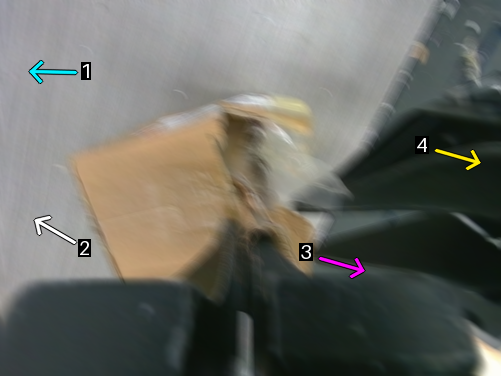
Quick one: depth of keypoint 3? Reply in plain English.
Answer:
5.7 inches.
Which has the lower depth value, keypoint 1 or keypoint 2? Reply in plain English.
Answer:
Keypoint 1 is closest.
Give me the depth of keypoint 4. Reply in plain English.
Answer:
It's about 3.3 inches away.
